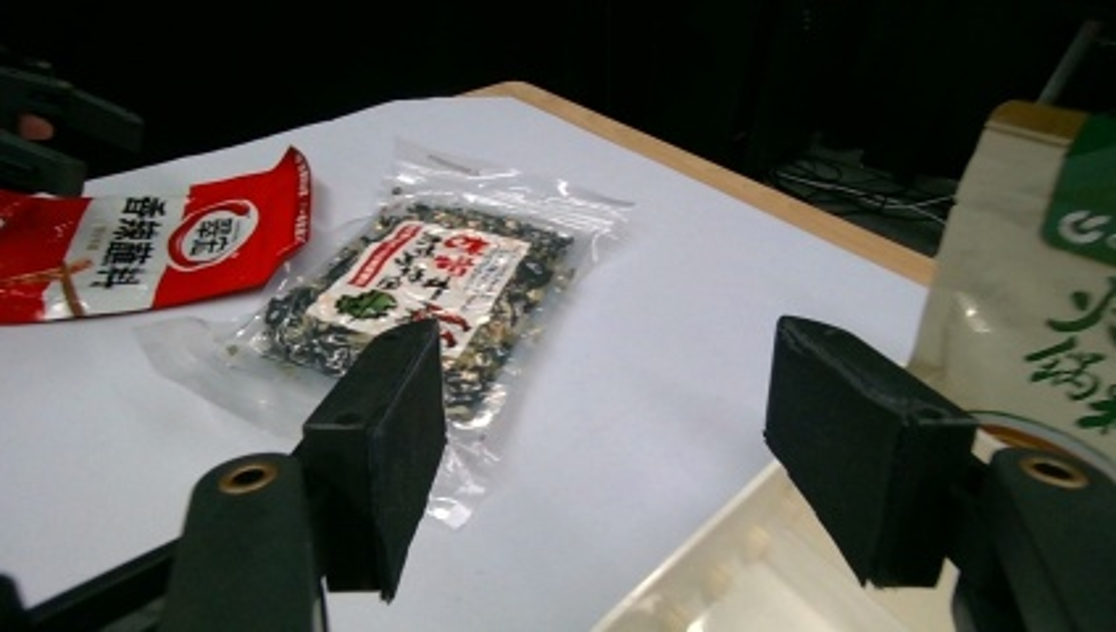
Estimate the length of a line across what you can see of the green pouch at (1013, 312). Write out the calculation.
Actual size ≈ 12.4 cm
Endpoints: (1013, 104), (1013, 427)
Size in the image = 427 - 104 = 323 px
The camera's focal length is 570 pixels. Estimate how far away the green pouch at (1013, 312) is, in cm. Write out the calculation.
Distance = focal length · actual size / size in the image = 570 · 12.4 / 323 = 21.9 cm
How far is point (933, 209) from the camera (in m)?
1.780
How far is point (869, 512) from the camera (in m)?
0.074
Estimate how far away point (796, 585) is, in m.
0.233
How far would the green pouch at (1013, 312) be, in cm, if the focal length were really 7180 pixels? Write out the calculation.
Distance = focal length · actual size / size in the image = 7180 · 12.4 / 323 = 275.6 cm
